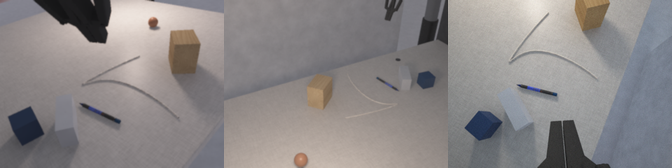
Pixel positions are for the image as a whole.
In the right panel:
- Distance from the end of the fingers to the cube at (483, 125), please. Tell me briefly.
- 25.6 cm from the fingertips.
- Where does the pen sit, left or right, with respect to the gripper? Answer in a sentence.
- It's left for the pen.
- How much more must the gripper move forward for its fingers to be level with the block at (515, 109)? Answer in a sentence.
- I'd say 16.4 cm.
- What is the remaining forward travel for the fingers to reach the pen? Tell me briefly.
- 22.6 cm along the approach axis.
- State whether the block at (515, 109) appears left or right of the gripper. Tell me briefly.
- Left, as far as I can tell.
